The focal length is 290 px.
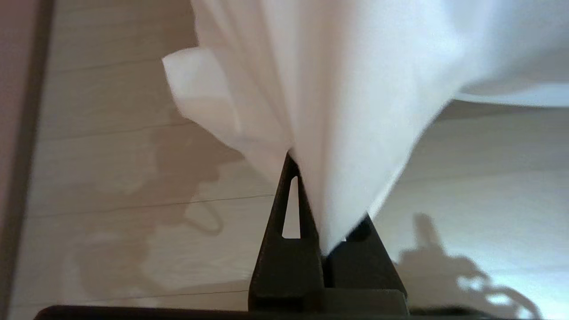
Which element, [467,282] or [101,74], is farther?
[101,74]

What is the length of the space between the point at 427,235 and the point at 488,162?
0.706 ft

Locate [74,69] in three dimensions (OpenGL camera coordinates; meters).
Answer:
(-0.544, 0.244, -0.733)

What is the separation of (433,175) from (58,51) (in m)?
0.977

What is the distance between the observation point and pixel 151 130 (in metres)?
0.689

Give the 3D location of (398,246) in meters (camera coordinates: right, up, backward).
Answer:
(0.236, -0.172, -0.603)

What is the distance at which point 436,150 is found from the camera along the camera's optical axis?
2.103 feet

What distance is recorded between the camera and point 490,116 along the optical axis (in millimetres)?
650

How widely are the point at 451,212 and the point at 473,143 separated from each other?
16.5cm

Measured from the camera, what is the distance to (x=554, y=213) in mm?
589

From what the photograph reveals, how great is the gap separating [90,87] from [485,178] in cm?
95.3

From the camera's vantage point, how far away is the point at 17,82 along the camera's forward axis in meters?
0.731

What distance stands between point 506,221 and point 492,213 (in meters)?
0.031

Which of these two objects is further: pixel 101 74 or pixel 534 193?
pixel 101 74

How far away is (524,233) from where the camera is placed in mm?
585

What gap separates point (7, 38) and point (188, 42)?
1.547ft

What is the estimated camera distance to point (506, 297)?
56.7 cm

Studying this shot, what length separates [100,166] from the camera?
67.7 centimetres

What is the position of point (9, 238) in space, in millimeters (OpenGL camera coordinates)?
(-629, -168, -651)

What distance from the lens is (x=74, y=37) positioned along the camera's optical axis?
754 millimetres
